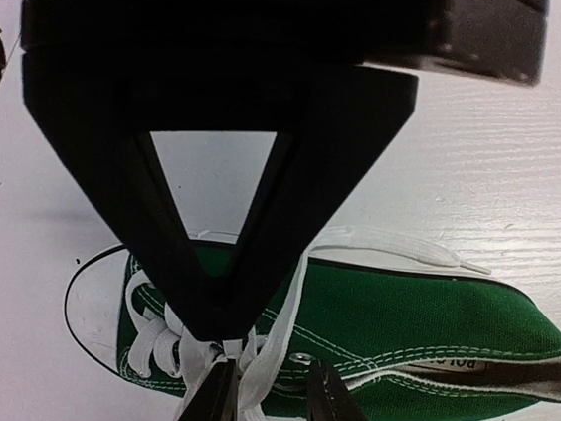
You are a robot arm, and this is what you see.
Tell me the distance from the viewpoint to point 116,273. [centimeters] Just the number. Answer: 16.3
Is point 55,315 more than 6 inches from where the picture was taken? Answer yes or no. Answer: Yes.
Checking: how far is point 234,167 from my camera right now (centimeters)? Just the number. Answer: 20.1
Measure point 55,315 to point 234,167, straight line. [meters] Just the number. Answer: 0.189
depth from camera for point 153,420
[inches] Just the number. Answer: 7.1
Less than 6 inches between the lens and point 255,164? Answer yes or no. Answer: No.
